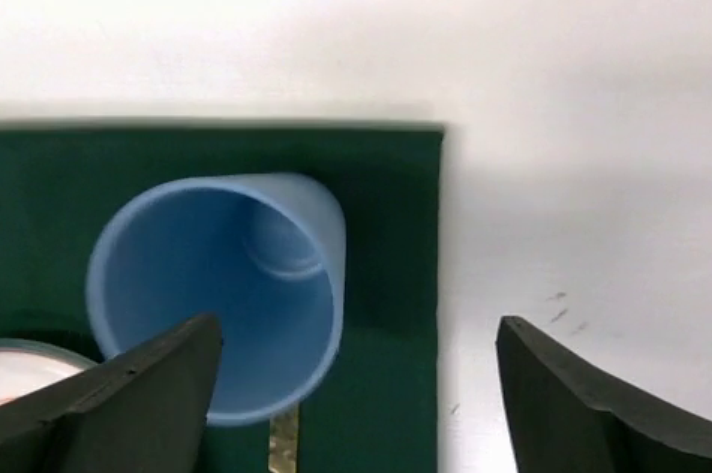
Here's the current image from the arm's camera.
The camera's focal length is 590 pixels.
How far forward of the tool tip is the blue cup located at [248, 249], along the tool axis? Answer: Something like 13 centimeters.
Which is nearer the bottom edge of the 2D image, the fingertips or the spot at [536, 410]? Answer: The spot at [536, 410] is nearer the bottom of the 2D image than the fingertips.
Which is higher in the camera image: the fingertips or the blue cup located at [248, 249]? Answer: The blue cup located at [248, 249] is higher in the camera image.
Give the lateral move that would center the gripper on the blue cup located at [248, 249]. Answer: Around 7 centimeters left.
